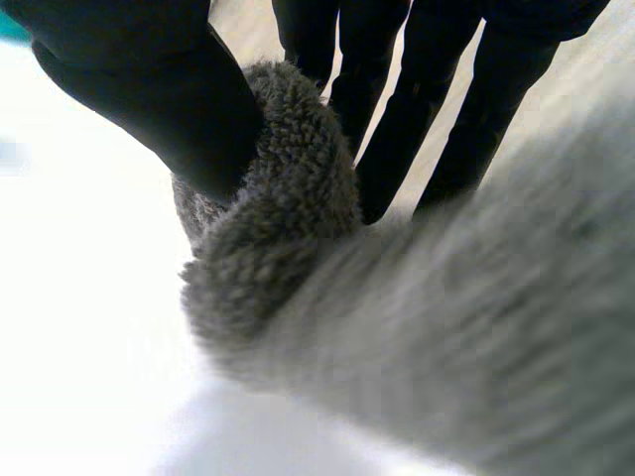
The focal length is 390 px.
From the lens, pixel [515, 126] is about 0.54 m away.
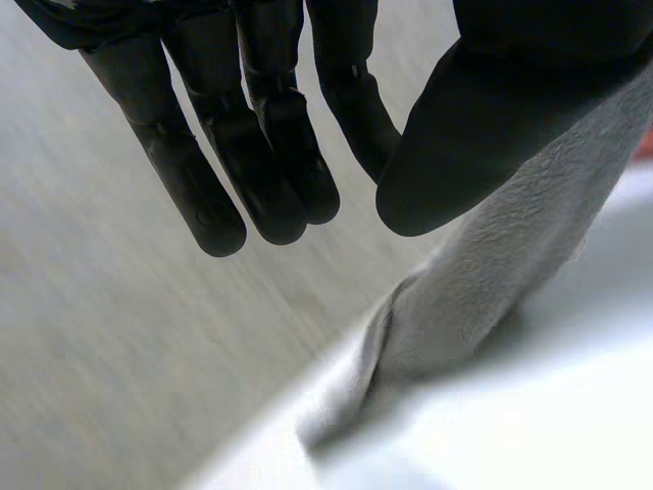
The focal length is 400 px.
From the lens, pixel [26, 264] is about 0.52 m away.
